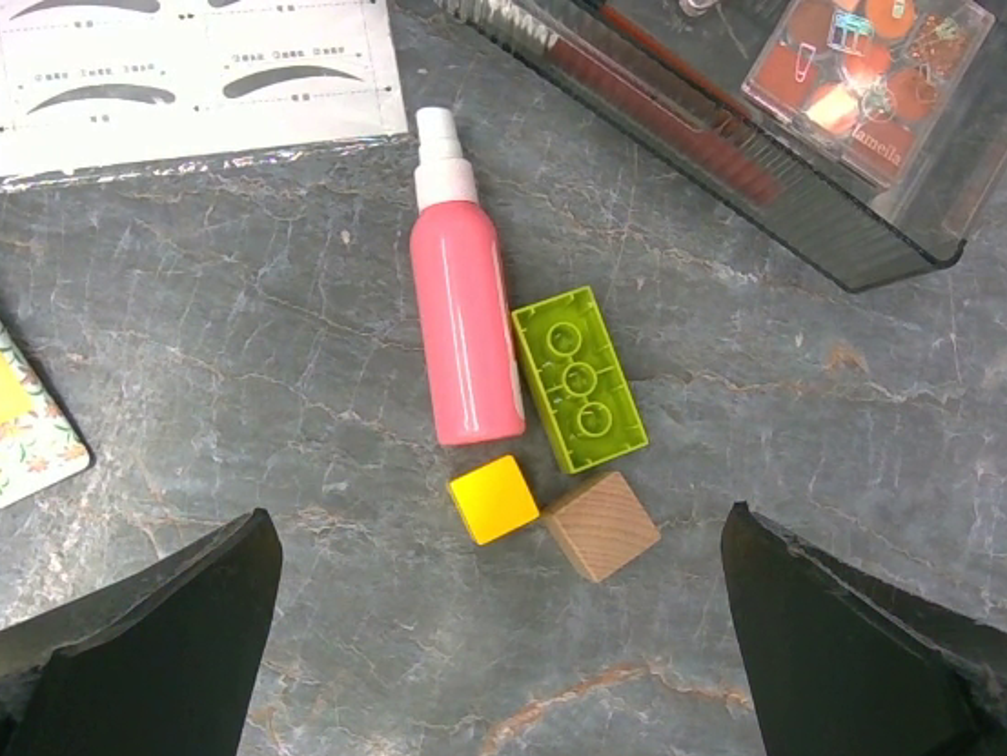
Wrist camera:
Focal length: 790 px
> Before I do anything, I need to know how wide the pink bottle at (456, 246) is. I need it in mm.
31 mm
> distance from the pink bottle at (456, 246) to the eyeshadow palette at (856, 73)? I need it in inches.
5.9 in
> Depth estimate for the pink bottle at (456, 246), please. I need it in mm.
280 mm
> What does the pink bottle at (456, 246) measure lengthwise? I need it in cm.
12.4 cm
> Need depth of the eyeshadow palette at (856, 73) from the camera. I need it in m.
0.268 m
